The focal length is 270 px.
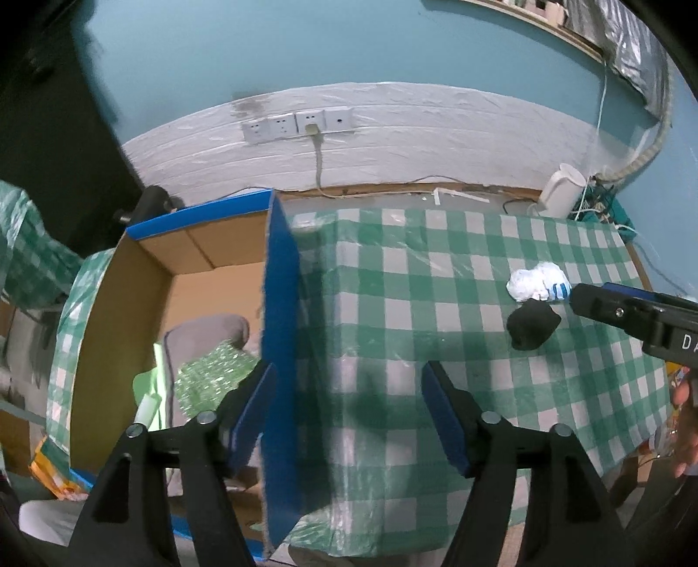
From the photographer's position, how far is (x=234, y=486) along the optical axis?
0.647ft

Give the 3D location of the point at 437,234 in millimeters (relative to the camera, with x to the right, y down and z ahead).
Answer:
(119, -78, 334)

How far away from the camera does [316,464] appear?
21.3 cm

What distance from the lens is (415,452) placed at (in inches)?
8.52

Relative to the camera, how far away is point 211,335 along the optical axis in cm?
26.4

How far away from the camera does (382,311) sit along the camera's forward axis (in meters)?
0.286

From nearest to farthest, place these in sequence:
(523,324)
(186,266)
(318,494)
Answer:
(318,494)
(523,324)
(186,266)

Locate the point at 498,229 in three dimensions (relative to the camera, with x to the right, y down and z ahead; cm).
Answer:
(21.8, -9.4, 33.6)

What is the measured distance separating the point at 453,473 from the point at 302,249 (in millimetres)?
313

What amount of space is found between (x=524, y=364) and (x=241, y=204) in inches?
14.41

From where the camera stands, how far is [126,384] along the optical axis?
23.3 centimetres

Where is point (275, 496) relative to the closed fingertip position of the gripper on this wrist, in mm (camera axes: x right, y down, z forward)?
(-47, 98, 4)

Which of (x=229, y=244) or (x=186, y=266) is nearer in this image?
(x=229, y=244)

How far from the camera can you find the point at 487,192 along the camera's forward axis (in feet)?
2.949

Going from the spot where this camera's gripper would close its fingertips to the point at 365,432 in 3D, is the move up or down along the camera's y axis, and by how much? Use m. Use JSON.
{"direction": "down", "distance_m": 0.092}

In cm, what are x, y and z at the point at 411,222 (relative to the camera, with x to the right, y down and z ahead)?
(8.4, -9.4, 33.9)

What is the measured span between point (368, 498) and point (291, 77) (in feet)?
2.852

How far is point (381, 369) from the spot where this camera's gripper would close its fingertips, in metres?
0.135

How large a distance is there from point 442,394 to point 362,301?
20.3 cm

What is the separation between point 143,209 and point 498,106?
47.97 inches

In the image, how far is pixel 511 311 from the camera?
0.965 feet

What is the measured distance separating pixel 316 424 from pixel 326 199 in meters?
0.827

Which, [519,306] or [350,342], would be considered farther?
[519,306]

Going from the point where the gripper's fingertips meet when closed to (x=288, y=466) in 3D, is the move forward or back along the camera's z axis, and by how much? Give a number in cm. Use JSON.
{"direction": "forward", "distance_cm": 5.1}

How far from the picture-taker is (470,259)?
32.4cm

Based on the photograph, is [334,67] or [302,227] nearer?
[302,227]

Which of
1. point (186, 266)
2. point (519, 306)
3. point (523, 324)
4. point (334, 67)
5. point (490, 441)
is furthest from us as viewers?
point (334, 67)
